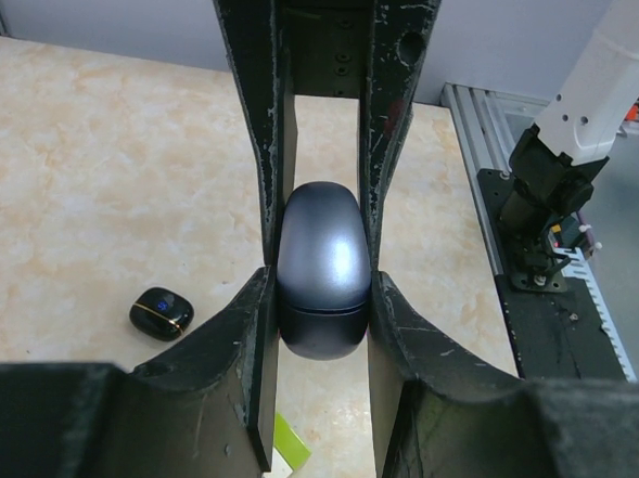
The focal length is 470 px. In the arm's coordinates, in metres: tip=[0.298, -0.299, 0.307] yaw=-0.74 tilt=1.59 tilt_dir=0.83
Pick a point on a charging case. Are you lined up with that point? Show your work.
Charging case: pixel (323, 267)
Going straight down, the gripper lands at: (322, 284)
Error right in the image ≈ -0.002 m
Error up in the image ≈ -0.010 m, after correcting for the viewing angle (in raw pixels, the point is above the landing spot)
Image right, in the arm's axes = (cos(yaw), sin(yaw)) = (cos(-0.74), sin(-0.74)) = (0.738, -0.674)
Image up, in the arm's axes = (-sin(yaw), cos(yaw)) = (0.674, 0.738)
Move = error right × image right + error up × image up = -0.002 × (0.738, -0.674) + (-0.010) × (0.674, 0.738) = (-0.008, -0.006) m
Target = tip + move = (0.298, -0.299) + (-0.008, -0.006) = (0.290, -0.305) m
Distance to move = √((-0.008)² + (-0.006)²) = 0.010 m
Lined up (within 0.02 m)? 0.010 < 0.02, so yes
